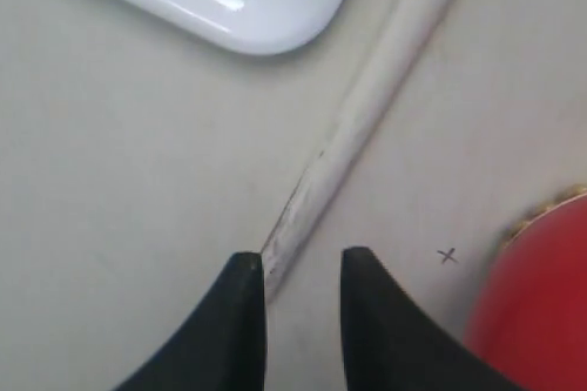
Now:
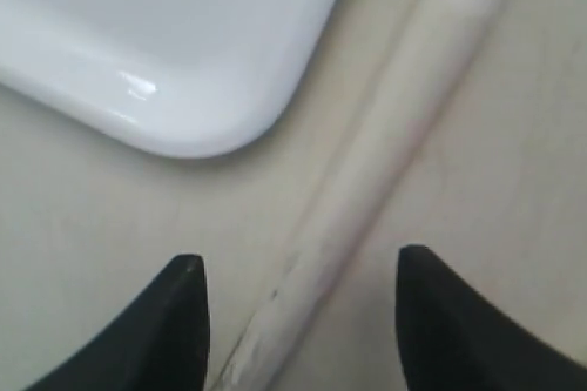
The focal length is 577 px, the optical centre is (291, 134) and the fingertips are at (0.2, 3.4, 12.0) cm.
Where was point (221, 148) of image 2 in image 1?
[287, 46]
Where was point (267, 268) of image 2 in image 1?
[316, 134]
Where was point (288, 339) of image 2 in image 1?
[330, 187]
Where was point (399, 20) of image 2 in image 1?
out of view
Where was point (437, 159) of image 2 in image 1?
[439, 51]
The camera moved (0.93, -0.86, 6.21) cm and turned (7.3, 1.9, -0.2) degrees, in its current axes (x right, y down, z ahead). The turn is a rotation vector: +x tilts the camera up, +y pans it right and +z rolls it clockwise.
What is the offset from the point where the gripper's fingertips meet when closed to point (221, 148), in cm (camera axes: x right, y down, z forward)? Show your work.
Same point in image 1: (287, 46)
Lens distortion: small
With the camera's turn undone = (287, 46) rotated by (-7.3, -1.9, 0.2) degrees = (268, 120)
Disparity in x = 268 − 221 = 47 px
Pixels from centre = 268 − 291 = -23 px
Depth = (focal length × move right − pixels from centre × move ahead) ÷ disparity = (577 × 0.93 − (-23) × 6.21) ÷ 47 = (536.61 − (-142.83)) ÷ 47 = 679.44 ÷ 47 = 14.5 cm
Right of the camera = (x − centre x) × depth ÷ focal length = (221 − 291) × 14.5 ÷ 577 = -1.8 cm
Down from the camera = (y − centre y) × depth ÷ focal length = (148 − 134) × 14.5 ÷ 577 = 0.4 cm
Offset = (right, down, depth) − fingertips = (-1.8, 0.4, 14.5) − (0.2, 3.4, 12.0) = (-2.0, -3.0, 2.5) cm
If I closed now, would that point be between the fingertips? no
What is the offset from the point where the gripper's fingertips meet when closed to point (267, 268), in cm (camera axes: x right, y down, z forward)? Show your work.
Same point in image 1: (316, 134)
Lens distortion: small
With the camera's turn undone = (316, 134) rotated by (-7.3, -1.9, 0.2) degrees = (297, 208)
Disparity in y = 208 − 268 = -60 px
Pixels from centre = 208 − 134 = 74 px
Depth = (focal length × move down − pixels from centre × move ahead) ÷ disparity = (577 × (-0.86) − 74 × 6.21) ÷ (-60) = (-496.22 − 459.54) ÷ (-60) = -955.76 ÷ (-60) = 15.9 cm
Right of the camera = (x − centre x) × depth ÷ focal length = (267 − 291) × 15.9 ÷ 577 = -0.7 cm
Down from the camera = (y − centre y) × depth ÷ focal length = (268 − 134) × 15.9 ÷ 577 = 3.7 cm
Offset = (right, down, depth) − fingertips = (-0.7, 3.7, 15.9) − (0.2, 3.4, 12.0) = (-0.9, 0.3, 3.9) cm
If I closed now, would that point be between the fingertips? no
